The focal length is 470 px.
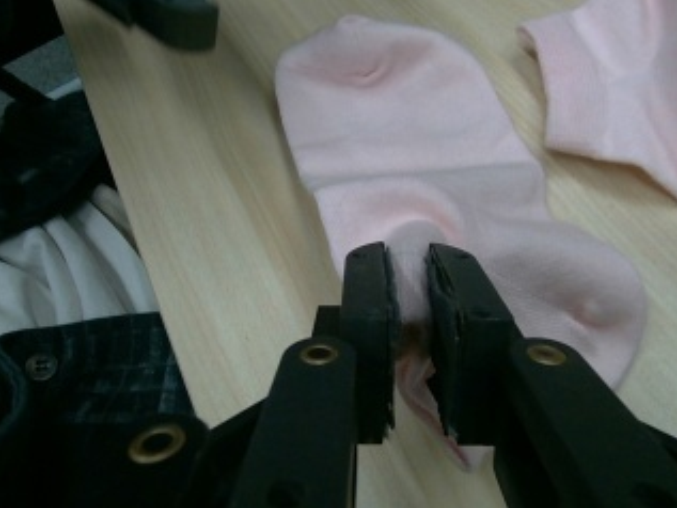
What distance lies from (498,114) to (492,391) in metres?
0.12

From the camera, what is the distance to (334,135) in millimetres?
176

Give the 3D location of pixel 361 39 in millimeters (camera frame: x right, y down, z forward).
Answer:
(9, -82, 176)

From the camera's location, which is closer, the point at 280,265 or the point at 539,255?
the point at 539,255

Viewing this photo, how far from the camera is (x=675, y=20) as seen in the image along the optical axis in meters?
0.15

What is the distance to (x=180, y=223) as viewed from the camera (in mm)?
183

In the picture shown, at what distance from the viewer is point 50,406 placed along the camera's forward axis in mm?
190

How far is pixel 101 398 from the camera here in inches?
7.73

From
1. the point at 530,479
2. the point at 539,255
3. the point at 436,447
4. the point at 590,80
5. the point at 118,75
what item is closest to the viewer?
the point at 530,479

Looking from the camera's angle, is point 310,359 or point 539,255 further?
point 539,255

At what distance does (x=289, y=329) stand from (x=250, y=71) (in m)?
0.12

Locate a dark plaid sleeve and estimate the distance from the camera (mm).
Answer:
(43,404), 189 mm

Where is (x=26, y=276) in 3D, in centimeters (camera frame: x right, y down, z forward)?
(-15.3, 1.1, 23.6)

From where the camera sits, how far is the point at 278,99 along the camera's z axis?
0.602ft

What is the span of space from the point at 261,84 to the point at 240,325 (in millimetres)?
111

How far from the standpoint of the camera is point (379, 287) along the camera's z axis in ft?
0.27

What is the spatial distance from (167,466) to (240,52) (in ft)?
0.68

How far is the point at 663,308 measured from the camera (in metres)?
0.13
